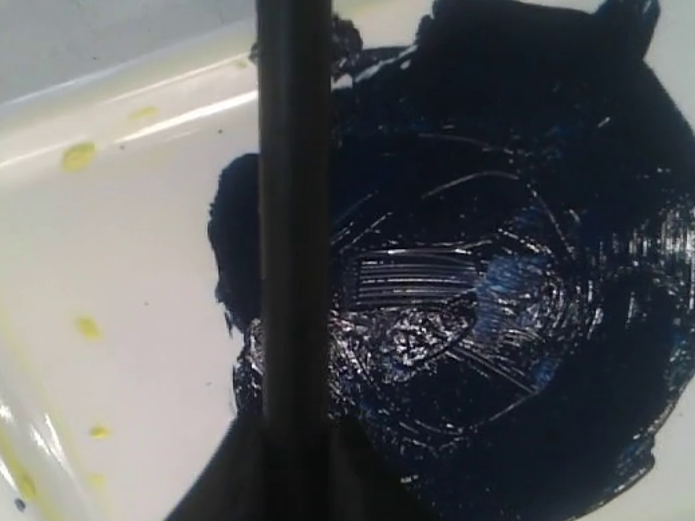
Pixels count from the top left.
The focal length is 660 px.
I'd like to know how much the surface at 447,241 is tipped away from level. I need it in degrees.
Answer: 1
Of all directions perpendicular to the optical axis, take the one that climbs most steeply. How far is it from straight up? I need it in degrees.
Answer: 68
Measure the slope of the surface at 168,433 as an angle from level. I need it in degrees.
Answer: 1
